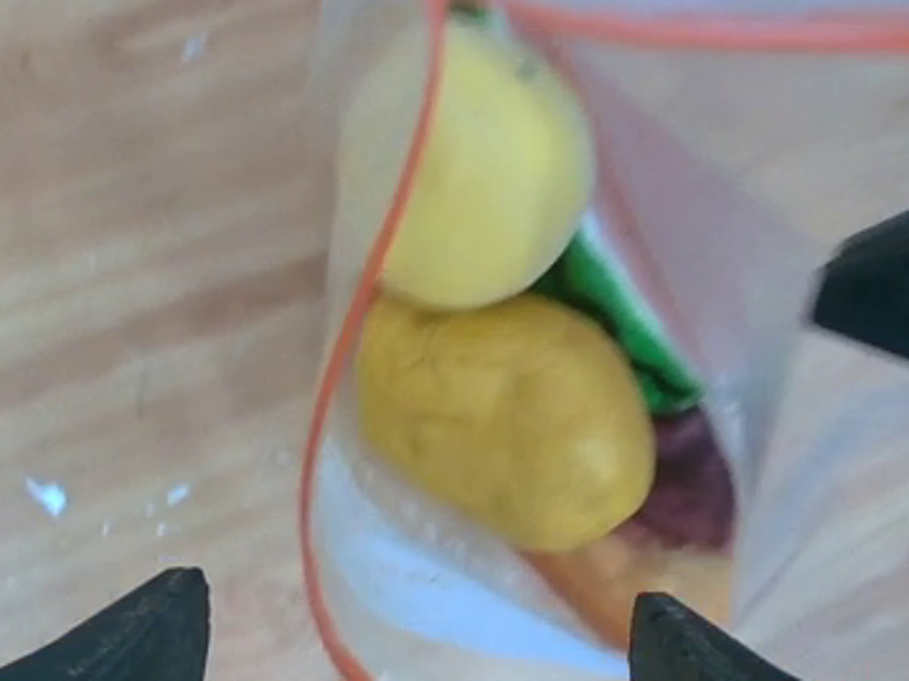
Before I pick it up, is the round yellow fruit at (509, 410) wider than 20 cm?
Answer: No.
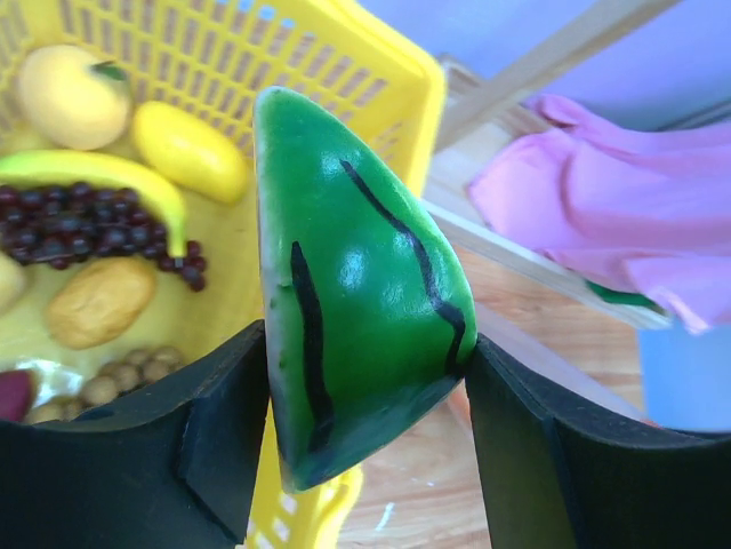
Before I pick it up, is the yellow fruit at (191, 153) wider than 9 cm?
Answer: No.
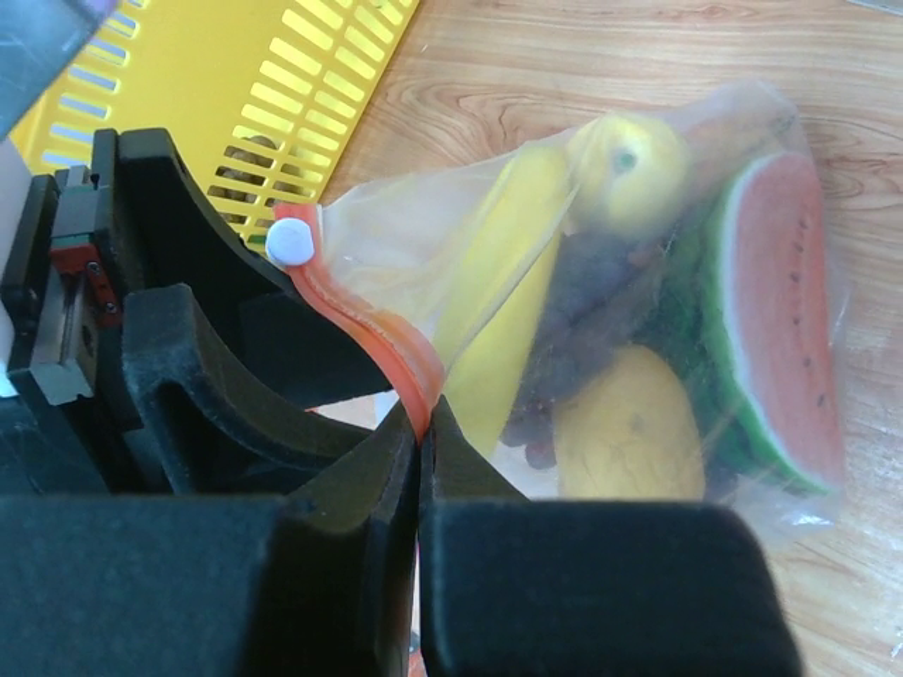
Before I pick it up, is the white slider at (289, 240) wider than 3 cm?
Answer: No.
